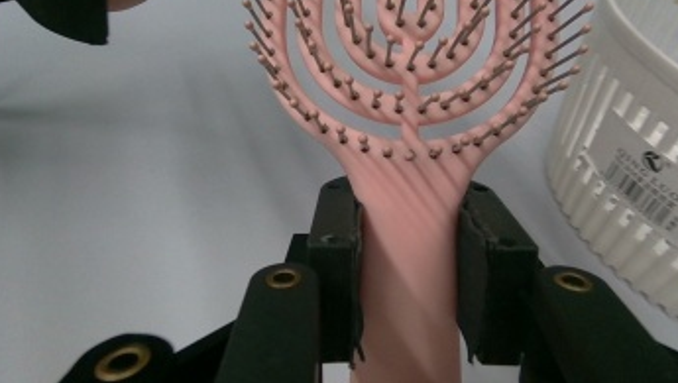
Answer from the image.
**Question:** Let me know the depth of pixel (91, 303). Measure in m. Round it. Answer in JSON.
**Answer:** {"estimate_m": 0.21}

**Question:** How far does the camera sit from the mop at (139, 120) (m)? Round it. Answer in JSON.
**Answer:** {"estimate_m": null}

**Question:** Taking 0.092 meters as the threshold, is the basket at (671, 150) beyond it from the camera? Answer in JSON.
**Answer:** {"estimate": true}

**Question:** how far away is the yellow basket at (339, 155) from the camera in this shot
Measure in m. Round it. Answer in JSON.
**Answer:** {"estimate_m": null}

